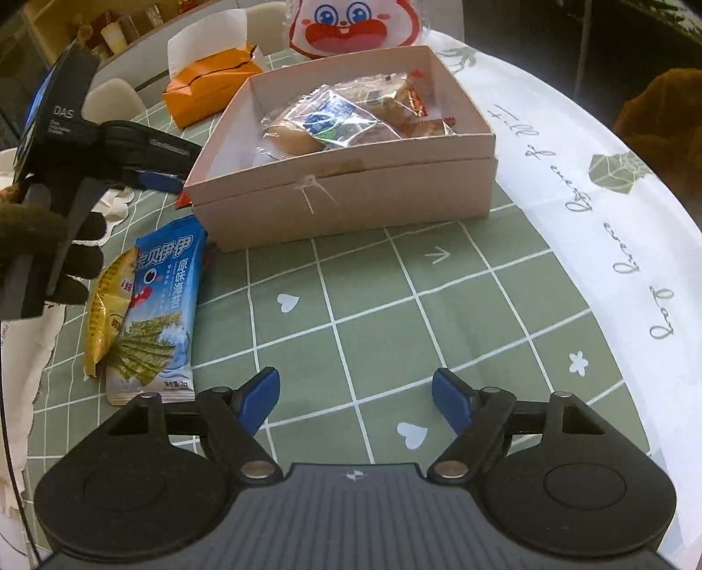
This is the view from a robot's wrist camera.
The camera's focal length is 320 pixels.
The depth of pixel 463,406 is 9 centimetres.
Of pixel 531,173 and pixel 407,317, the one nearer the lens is pixel 407,317.
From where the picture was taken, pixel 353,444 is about 15 centimetres away.
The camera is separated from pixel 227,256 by 24 centimetres.
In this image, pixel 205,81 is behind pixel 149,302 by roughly 15 centimetres.
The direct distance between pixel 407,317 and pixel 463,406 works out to 9 centimetres.
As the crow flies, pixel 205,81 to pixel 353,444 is 48 centimetres.
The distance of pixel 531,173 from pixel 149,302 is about 32 centimetres.
